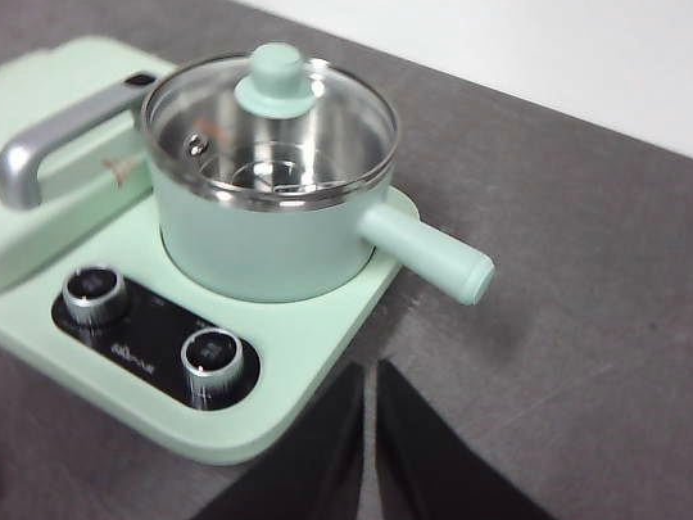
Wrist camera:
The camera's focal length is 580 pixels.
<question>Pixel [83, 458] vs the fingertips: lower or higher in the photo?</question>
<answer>Lower</answer>
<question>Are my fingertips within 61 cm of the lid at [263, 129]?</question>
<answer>Yes</answer>
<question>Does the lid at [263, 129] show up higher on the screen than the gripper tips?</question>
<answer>Yes</answer>
